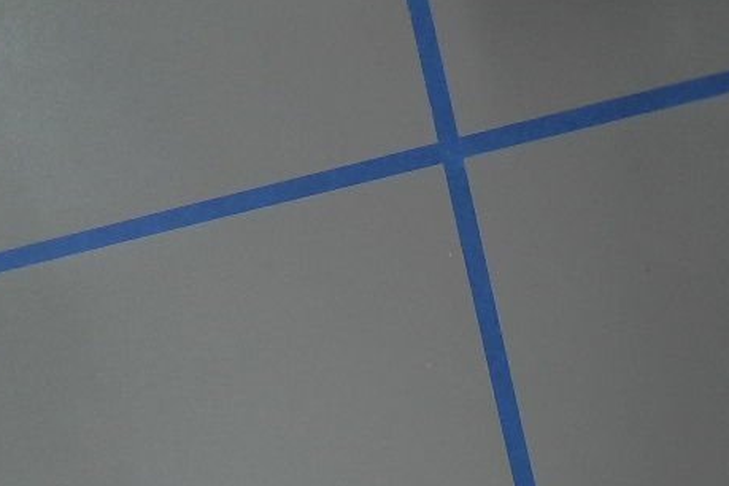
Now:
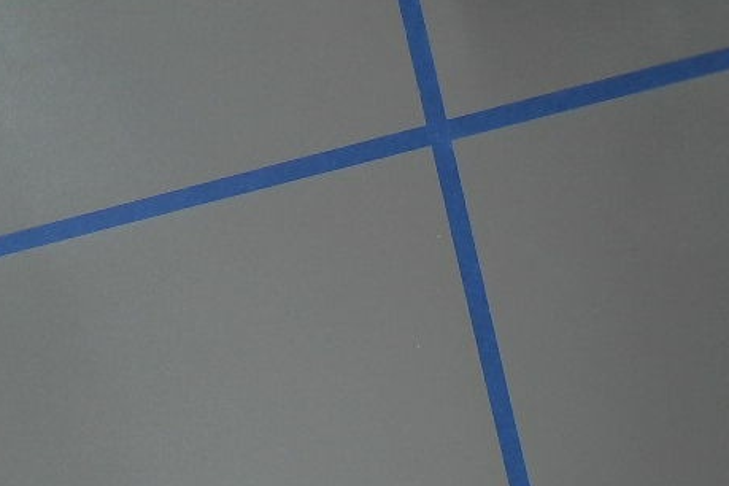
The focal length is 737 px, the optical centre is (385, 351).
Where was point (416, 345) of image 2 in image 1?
[427, 363]
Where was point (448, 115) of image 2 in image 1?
[460, 132]
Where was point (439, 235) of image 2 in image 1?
[450, 254]
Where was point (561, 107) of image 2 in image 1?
[574, 125]
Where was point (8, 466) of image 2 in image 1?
[14, 481]
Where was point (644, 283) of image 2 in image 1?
[656, 303]
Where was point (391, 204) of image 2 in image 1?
[402, 221]
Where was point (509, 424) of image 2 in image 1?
[519, 444]
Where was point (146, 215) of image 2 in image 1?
[155, 230]
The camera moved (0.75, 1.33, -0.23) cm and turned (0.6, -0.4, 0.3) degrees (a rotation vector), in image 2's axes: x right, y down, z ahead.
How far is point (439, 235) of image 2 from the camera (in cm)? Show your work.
Match in image 1: (450, 254)
Lens distortion: small
With the camera's turn undone = (450, 254) rotated by (-0.6, 0.4, -0.3) degrees = (455, 261)
Disparity in y = 261 − 235 = 26 px
Pixels from centre = 261 − 351 = -90 px
Depth = (focal length × move down − pixels from centre × move ahead) / disparity = (737 × 1.33 − (-90) × (-0.23)) / 26 = (980.21 − 20.7) / 26 = 959.51 / 26 = 36.9 cm
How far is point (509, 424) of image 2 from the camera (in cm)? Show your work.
Match in image 1: (519, 444)
Lens distortion: small
With the camera's turn undone = (519, 444) rotated by (-0.6, 0.4, -0.3) degrees = (525, 451)
Disparity in y = 451 − 424 = 27 px
Pixels from centre = 451 − 351 = 100 px
Depth = (focal length × move down − pixels from centre × move ahead) / disparity = (737 × 1.33 − 100 × (-0.23)) / 27 = (980.21 − (-23)) / 27 = 1003.21 / 27 = 37.2 cm
